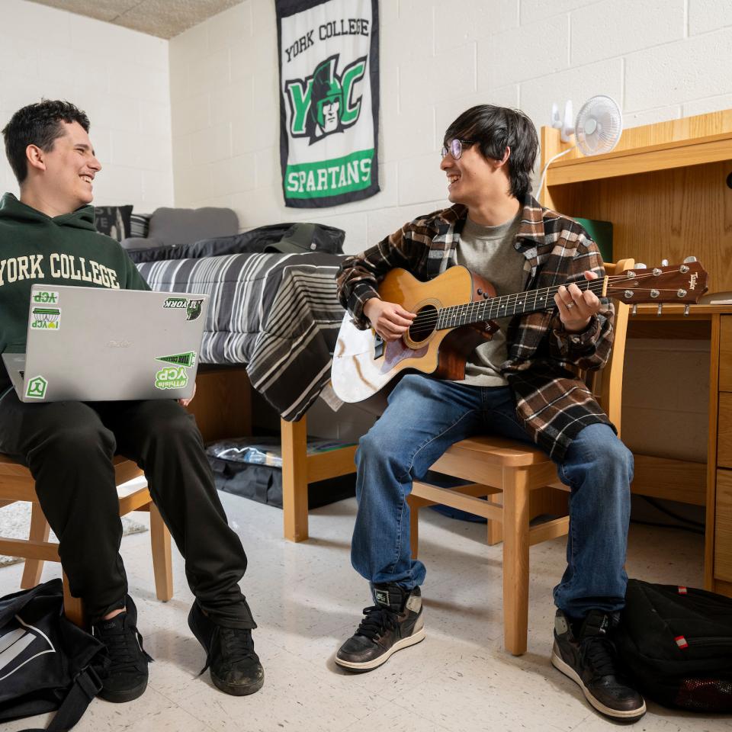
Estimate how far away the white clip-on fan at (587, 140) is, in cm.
185.2
